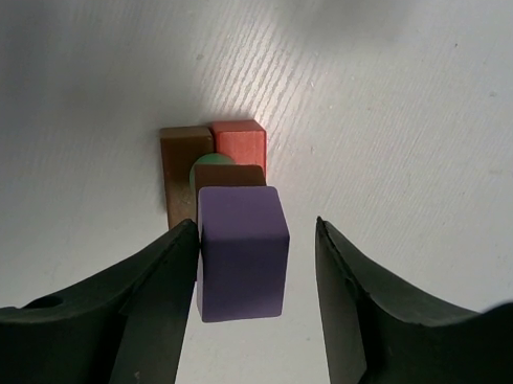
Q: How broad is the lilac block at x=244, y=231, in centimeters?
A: ~3.0 cm.
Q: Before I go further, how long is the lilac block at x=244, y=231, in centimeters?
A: ~4.8 cm.
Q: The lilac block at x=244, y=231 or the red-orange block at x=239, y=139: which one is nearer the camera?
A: The lilac block.
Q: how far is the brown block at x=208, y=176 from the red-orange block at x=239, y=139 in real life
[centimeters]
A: ~7.2 cm.
